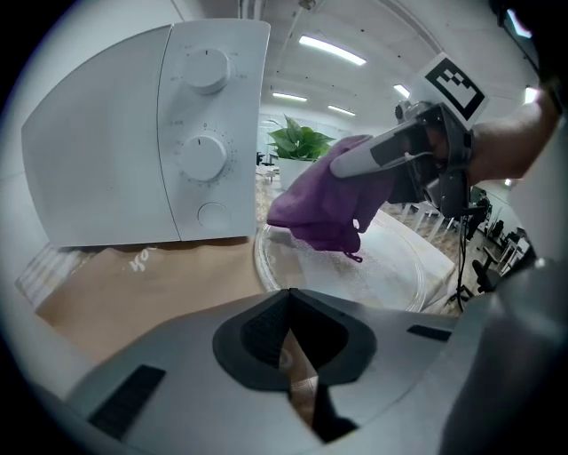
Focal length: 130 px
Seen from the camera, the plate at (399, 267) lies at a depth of 15.3 cm.
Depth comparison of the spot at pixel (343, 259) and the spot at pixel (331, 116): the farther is the spot at pixel (331, 116).
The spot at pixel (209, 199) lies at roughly 12.8 cm from the camera.
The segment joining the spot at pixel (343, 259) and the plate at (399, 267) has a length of 9.1 cm.
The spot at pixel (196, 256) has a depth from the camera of 14.3 cm.
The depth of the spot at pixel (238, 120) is 9.9 cm.
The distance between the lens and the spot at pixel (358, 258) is 16.8 cm.
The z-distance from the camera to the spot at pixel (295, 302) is 9.4 cm.
